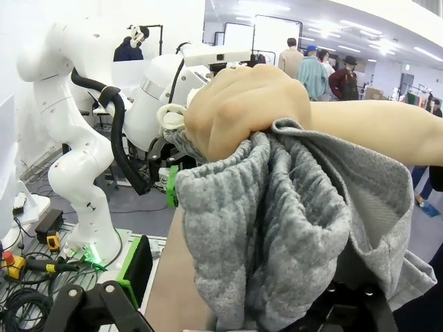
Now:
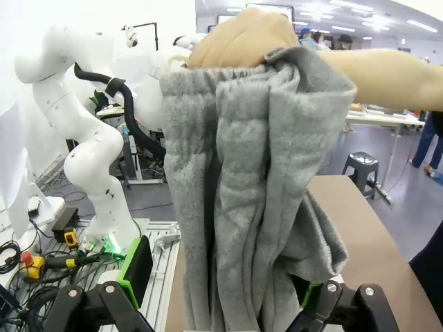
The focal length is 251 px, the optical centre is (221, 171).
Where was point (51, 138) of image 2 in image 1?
[45, 131]
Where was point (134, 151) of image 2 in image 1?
[126, 152]
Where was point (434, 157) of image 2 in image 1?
[425, 187]
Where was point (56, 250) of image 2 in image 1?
[37, 251]
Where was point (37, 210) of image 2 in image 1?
[22, 208]
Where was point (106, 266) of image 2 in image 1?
[85, 275]
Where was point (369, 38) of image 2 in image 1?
[374, 60]
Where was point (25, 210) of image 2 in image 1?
[10, 208]
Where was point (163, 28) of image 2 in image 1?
[169, 32]
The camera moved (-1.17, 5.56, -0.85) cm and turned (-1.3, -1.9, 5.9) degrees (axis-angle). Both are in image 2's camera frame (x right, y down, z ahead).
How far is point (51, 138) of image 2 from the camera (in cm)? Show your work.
In image 1: (45, 131)
Lens distortion: too large to triangulate
Depth ≈ 280.0 cm
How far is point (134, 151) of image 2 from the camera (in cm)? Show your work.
In image 1: (126, 152)
Lens distortion: too large to triangulate
Depth ≈ 256.6 cm
